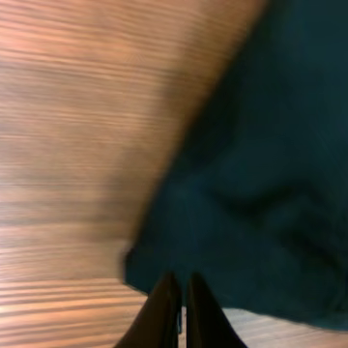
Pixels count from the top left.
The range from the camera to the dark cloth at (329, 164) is 23 centimeters.
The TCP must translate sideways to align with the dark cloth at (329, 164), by 11 centimeters to the right.
